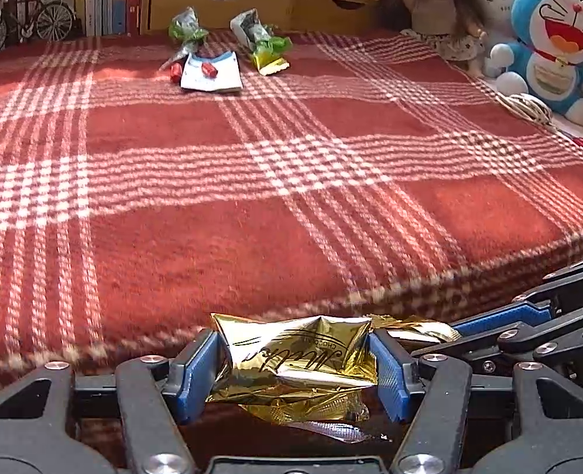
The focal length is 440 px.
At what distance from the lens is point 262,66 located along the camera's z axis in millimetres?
468

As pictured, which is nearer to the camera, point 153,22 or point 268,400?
point 268,400

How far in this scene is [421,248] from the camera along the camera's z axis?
247mm

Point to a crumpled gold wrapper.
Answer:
(299, 362)

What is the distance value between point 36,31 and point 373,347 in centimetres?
68.1

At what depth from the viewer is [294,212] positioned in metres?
0.263

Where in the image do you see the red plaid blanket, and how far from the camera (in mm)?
(194, 192), 263 mm

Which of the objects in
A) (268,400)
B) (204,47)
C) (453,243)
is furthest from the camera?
(204,47)

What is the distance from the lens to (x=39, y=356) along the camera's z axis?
0.518 ft

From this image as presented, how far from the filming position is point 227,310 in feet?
0.643

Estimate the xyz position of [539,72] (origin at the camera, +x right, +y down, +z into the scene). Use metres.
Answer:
(0.393, -0.259, 0.576)

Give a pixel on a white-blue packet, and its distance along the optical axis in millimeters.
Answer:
[212, 72], 424 millimeters

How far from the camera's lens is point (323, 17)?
711mm

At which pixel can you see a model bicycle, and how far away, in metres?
(24, 20), 0.522 metres

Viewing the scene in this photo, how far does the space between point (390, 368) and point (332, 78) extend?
43.3 centimetres

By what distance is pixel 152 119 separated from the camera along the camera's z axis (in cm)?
33.7

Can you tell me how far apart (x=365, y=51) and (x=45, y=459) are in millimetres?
696

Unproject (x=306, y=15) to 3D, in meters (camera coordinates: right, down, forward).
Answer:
(0.025, -0.389, 0.698)

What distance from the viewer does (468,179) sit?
337 mm

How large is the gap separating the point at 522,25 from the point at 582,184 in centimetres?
33.5

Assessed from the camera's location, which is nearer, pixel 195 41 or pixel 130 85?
pixel 130 85
